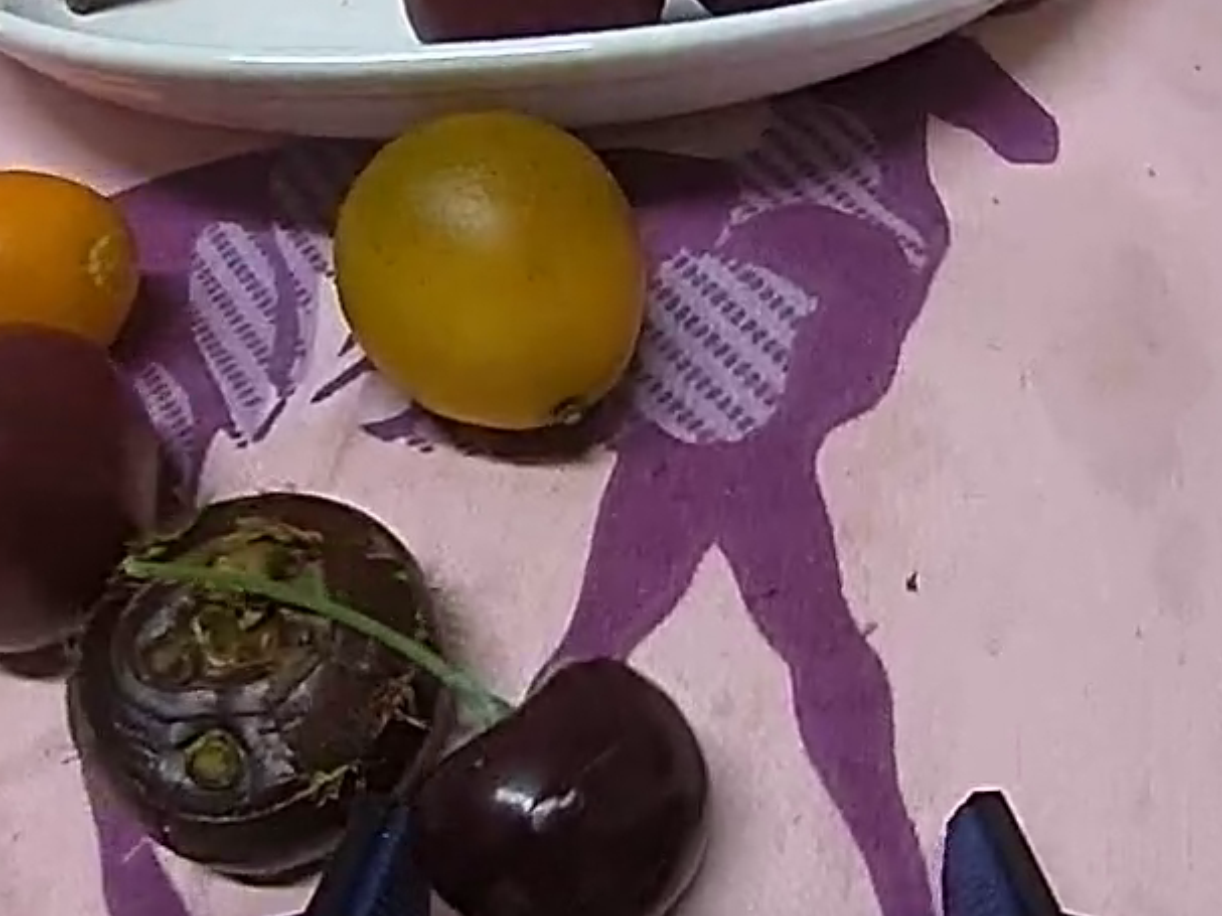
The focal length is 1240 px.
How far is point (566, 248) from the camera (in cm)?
13.9
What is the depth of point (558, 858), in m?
0.106
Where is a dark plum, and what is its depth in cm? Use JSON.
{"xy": [3, 480], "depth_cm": 11.9}
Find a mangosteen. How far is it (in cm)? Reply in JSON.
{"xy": [264, 711], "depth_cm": 11.3}
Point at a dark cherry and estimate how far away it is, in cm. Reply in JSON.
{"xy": [566, 842], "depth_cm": 10.6}
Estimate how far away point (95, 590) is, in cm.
12.9
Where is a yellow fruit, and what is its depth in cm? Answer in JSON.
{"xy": [492, 268], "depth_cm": 13.7}
